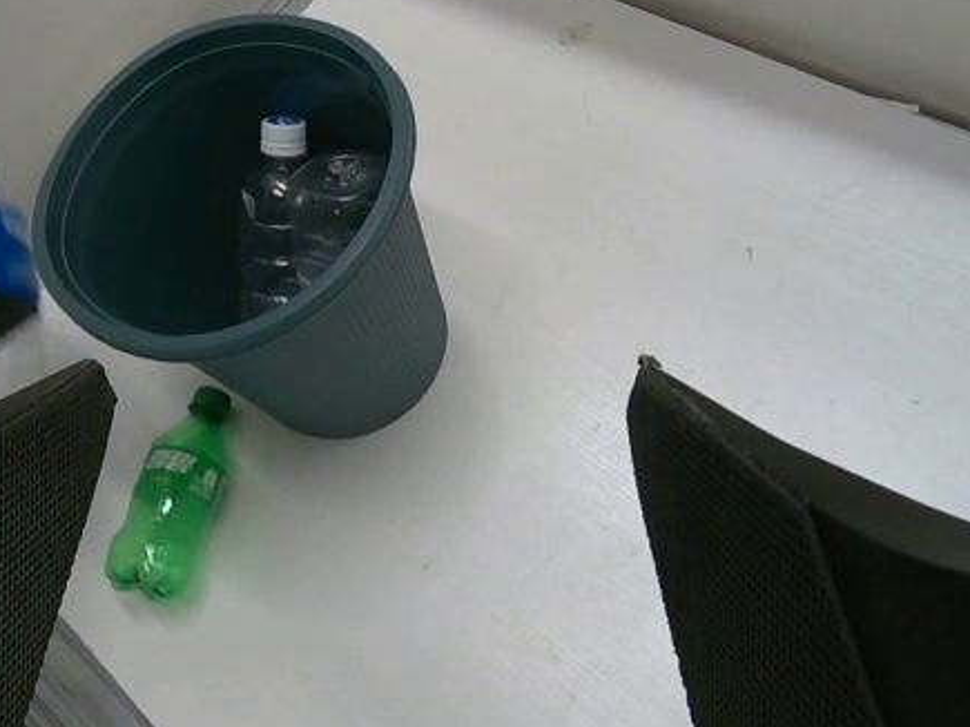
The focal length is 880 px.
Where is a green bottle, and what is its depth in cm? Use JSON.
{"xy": [157, 549], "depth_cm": 61.2}
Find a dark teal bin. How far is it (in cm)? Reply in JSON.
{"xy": [137, 208], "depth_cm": 58.3}
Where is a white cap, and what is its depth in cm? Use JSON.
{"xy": [284, 134], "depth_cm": 58.4}
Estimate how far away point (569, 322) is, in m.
0.665
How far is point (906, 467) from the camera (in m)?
0.557
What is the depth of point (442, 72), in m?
0.814
